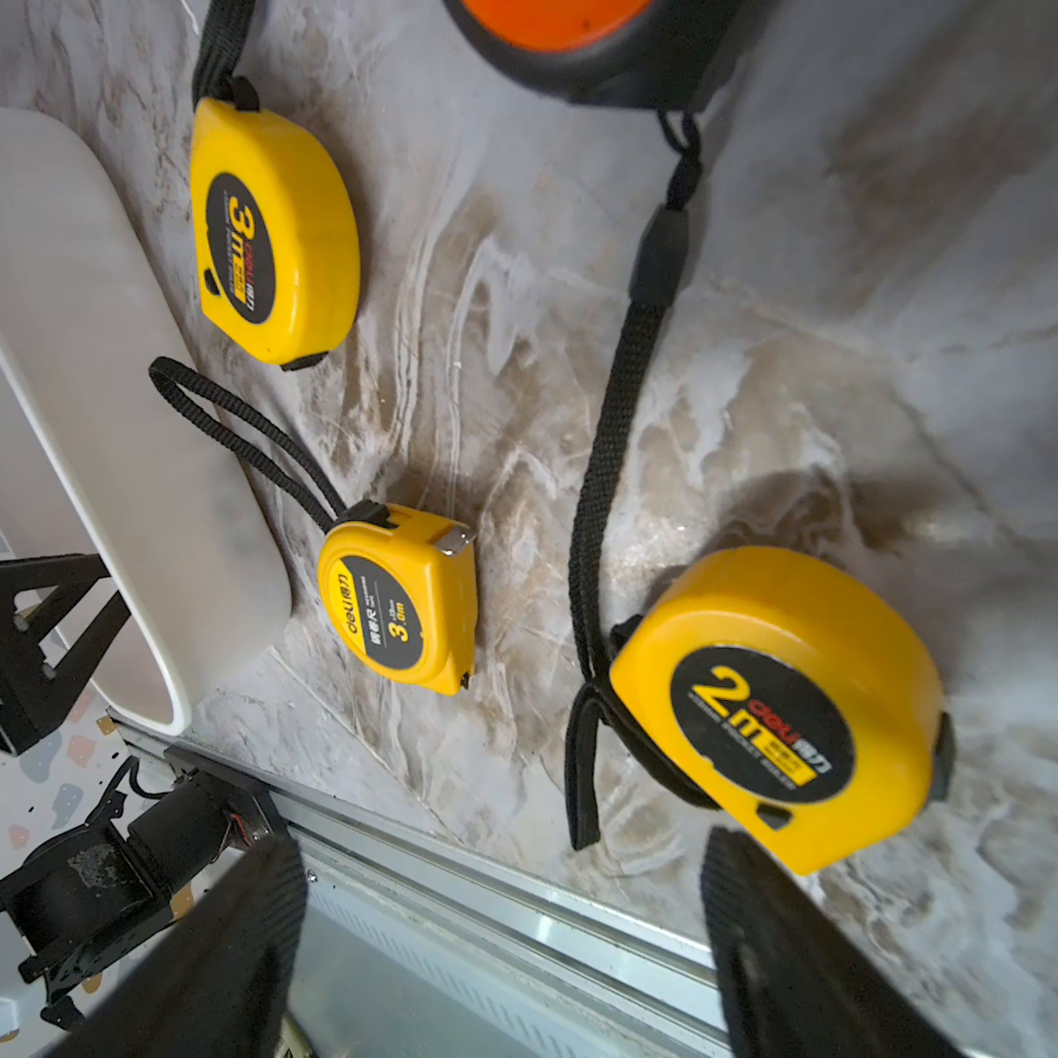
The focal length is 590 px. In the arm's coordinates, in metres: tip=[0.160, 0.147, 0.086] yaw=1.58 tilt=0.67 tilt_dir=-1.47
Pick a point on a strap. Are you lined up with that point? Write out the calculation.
Strap: pixel (661, 258)
Spot straight below the gripper: (654, 677)
Offset right in the image ≈ -0.018 m
Offset up in the image ≈ 0.076 m
Image right, in the arm's axes = (cos(yaw), sin(yaw)) = (cos(1.58), sin(1.58)) = (-0.009, 1.000)
Image up, in the arm's axes = (-sin(yaw), cos(yaw)) = (-1.000, -0.009)
Move = offset right * image right + offset up * image up = -0.018 * (-0.009, 1.000) + 0.076 * (-1.000, -0.009) = (-0.076, -0.019) m
Goal = tip + move = (0.160, 0.147) + (-0.076, -0.019) = (0.084, 0.128) m
Length of the move = sqrt((-0.076)^2 + (-0.019)^2) = 0.078 m
Lined up (within 0.02 m)? 0.078 >= 0.02, so no
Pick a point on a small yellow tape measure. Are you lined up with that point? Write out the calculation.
Small yellow tape measure: pixel (397, 560)
Spot straight below the gripper: (654, 677)
Offset right in the image ≈ -0.080 m
Offset up in the image ≈ -0.003 m
Image right, in the arm's axes = (cos(yaw), sin(yaw)) = (cos(1.58), sin(1.58)) = (-0.009, 1.000)
Image up, in the arm's axes = (-sin(yaw), cos(yaw)) = (-1.000, -0.009)
Move = offset right * image right + offset up * image up = -0.080 * (-0.009, 1.000) + (-0.003) * (-1.000, -0.009) = (0.004, -0.080) m
Goal = tip + move = (0.160, 0.147) + (0.004, -0.080) = (0.164, 0.067) m
Length of the move = sqrt(0.004^2 + (-0.080)^2) = 0.080 m
Lined up (within 0.02 m)? 0.080 >= 0.02, so no
